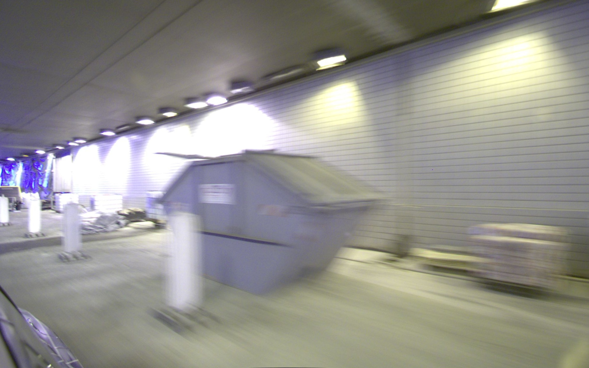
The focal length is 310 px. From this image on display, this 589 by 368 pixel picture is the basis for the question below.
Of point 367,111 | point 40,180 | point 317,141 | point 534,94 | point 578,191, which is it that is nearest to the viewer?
point 578,191

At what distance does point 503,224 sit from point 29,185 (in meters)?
34.9

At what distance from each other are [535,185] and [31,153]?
1262 inches

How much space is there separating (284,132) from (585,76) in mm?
6220

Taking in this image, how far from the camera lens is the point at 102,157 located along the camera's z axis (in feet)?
59.1

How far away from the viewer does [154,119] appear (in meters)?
13.3

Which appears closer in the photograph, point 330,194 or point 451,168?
point 330,194

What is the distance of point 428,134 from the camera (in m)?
6.14

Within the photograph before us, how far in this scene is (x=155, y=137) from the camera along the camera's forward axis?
45.9ft

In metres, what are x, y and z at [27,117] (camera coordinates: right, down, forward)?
(-10.90, -2.65, 12.73)

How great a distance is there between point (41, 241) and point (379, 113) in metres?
10.2

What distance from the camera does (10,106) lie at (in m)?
10.9

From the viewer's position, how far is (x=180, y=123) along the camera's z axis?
1258 cm

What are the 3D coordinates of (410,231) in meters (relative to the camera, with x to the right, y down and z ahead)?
(2.49, 0.97, 6.30)

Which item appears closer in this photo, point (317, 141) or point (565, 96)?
point (565, 96)

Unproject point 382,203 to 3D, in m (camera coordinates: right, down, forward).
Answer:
(1.33, 0.29, 4.37)

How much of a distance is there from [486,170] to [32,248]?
10.6 m

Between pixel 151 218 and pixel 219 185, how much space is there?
25.7 ft

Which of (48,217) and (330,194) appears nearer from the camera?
(330,194)

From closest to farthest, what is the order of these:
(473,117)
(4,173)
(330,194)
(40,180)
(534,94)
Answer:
(330,194)
(534,94)
(473,117)
(40,180)
(4,173)

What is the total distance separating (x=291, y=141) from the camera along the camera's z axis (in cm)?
864

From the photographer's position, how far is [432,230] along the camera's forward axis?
6.01m

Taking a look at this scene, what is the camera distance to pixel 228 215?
454cm
